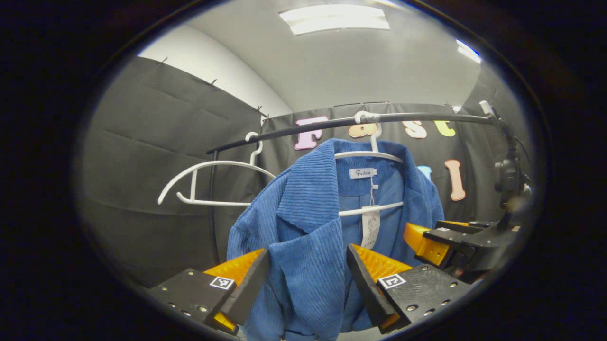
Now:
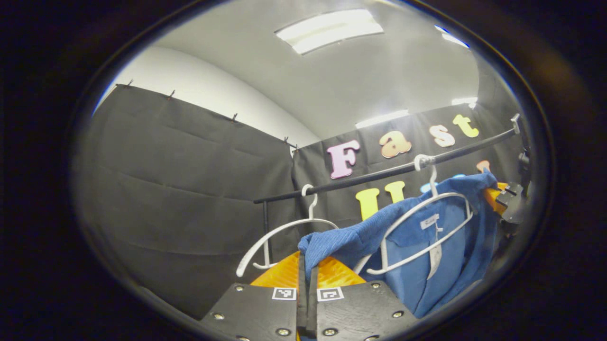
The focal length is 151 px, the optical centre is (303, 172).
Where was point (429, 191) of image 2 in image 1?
[368, 143]
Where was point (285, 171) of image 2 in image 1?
hidden
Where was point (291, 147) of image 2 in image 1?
[262, 116]
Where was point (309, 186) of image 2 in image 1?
[253, 134]
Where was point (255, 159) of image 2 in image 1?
[223, 122]
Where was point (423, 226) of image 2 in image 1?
[352, 175]
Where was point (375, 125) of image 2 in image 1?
[349, 106]
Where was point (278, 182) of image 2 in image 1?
[241, 147]
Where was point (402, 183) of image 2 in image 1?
hidden
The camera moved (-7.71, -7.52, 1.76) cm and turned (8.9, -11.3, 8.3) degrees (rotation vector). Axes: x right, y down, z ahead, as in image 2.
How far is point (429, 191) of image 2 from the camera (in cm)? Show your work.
Same point in image 1: (368, 143)
Lens distortion: too large to triangulate
Estimated depth ≈ 20.1 cm
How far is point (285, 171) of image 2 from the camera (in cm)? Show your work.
Same point in image 1: hidden, so can't triangulate
Estimated depth ≈ 134.9 cm
